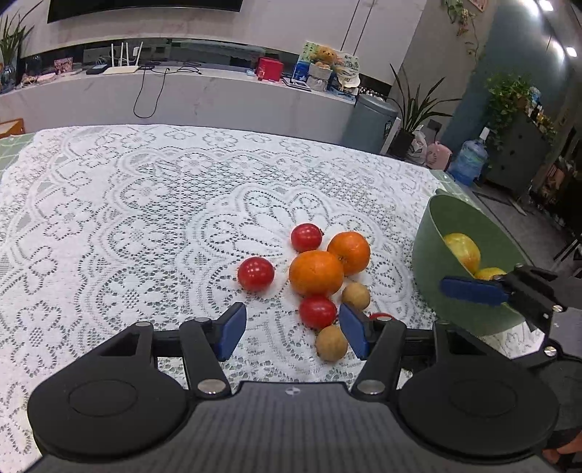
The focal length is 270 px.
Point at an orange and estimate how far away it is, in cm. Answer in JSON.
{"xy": [316, 271], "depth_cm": 21.7}
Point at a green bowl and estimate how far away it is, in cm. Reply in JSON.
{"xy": [447, 214], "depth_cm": 32.4}
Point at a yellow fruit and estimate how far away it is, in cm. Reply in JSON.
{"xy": [459, 243], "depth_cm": 28.4}
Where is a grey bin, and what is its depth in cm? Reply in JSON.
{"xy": [370, 122], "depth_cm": 136.7}
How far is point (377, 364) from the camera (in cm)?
7.0
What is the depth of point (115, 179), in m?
0.284
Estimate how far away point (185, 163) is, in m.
0.345
